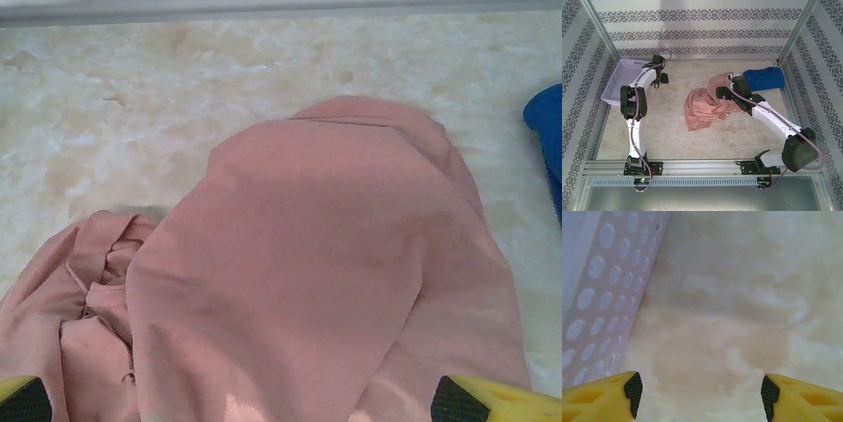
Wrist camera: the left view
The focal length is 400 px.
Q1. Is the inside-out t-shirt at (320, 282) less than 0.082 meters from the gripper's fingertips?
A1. nope

